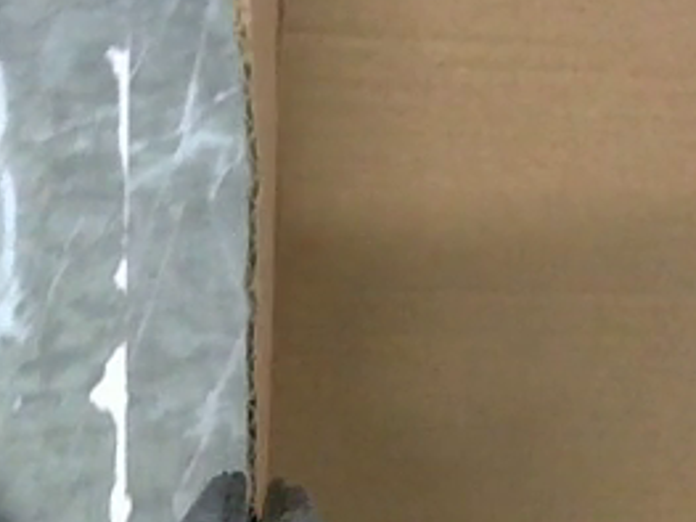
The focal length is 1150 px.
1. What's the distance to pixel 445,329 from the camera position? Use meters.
0.191 meters
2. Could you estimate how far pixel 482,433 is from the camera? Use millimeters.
198 millimeters
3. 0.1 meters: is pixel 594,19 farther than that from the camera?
Yes
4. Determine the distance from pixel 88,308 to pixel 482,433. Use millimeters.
168 millimeters
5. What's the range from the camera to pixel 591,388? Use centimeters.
20.3 centimeters
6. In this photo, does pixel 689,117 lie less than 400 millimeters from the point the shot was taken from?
Yes
